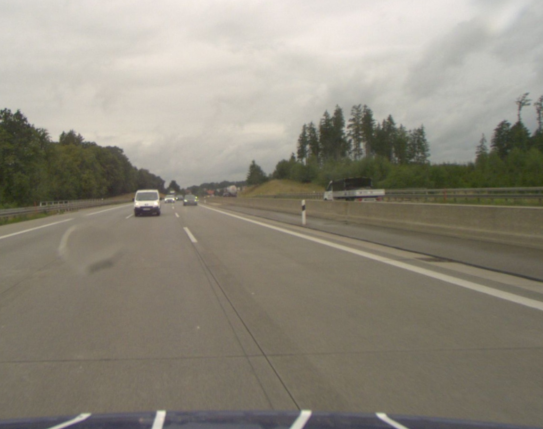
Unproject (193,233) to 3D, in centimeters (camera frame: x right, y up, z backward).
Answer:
(-324, -76, -1702)

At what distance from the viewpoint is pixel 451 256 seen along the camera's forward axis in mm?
11120

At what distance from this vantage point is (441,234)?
14130 mm

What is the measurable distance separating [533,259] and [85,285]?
30.8ft

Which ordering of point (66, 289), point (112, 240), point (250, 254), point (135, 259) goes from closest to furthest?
1. point (66, 289)
2. point (135, 259)
3. point (250, 254)
4. point (112, 240)

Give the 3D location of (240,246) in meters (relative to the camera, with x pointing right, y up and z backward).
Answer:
(-1.07, -0.96, -13.02)

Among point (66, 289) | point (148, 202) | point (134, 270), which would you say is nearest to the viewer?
point (66, 289)

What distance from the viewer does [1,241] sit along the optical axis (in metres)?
14.5

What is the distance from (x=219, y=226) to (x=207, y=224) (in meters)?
1.94

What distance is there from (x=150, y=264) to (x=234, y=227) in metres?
9.67

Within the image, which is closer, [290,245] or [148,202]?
[290,245]

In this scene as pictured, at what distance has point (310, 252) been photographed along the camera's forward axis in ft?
38.6

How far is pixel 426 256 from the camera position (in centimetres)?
1132

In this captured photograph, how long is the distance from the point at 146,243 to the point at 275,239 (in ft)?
14.3

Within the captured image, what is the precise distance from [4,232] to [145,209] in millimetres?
11187

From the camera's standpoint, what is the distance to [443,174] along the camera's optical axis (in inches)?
3464

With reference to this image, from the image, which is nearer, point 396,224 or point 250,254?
point 250,254

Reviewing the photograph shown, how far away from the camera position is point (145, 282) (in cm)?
776

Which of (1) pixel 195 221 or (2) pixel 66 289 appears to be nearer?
(2) pixel 66 289

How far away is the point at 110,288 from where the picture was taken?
7291 millimetres

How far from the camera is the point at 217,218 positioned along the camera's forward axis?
86.3 feet

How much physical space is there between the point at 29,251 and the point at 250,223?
38.3 ft

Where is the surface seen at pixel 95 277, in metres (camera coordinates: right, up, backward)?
(-3.59, -1.30, -8.19)
